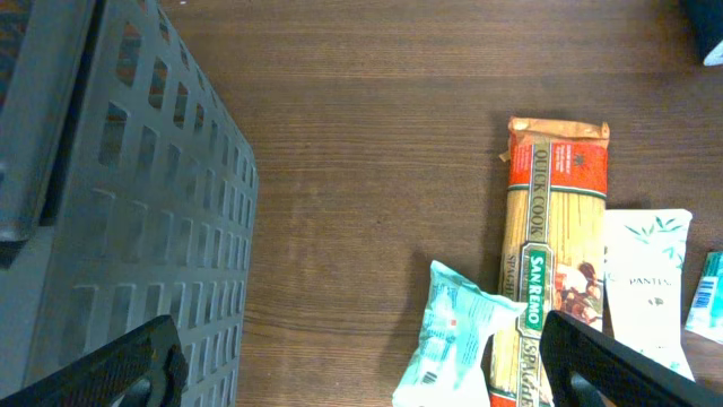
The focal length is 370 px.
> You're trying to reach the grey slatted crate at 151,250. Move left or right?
Left.
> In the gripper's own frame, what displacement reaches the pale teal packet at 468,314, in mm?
Right: 89 mm, down: 147 mm and forward: 165 mm.
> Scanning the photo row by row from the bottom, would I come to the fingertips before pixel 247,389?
No.
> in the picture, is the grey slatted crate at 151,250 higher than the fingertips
Yes.
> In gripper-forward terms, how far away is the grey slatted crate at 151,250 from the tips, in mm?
About 81 mm.
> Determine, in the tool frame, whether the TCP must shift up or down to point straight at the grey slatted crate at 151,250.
Down.
